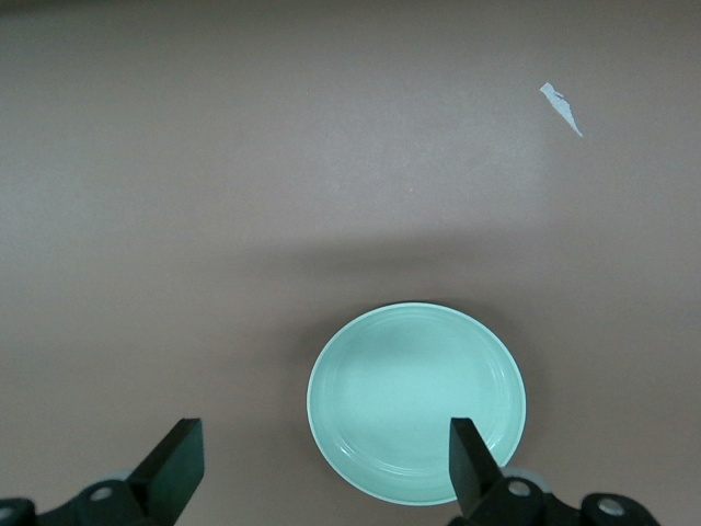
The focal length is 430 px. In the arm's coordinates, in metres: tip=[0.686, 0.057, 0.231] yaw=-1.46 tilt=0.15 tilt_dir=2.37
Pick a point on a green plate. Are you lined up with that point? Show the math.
Green plate: pixel (410, 366)
Where the gripper would land: (371, 288)
Error right in the image ≈ 0.036 m
Error up in the image ≈ -0.074 m
Image right, in the arm's axes = (cos(yaw), sin(yaw)) = (cos(-1.46), sin(-1.46)) = (0.111, -0.994)
Image up, in the arm's axes = (-sin(yaw), cos(yaw)) = (0.994, 0.111)
Move = error right * image right + error up * image up = 0.036 * (0.111, -0.994) + (-0.074) * (0.994, 0.111) = (-0.070, -0.044) m
Goal = tip + move = (0.686, 0.057) + (-0.070, -0.044) = (0.616, 0.013) m
Distance to move = sqrt((-0.070)^2 + (-0.044)^2) = 0.083 m
Lined up (within 0.02 m)? 0.083 >= 0.02, so no
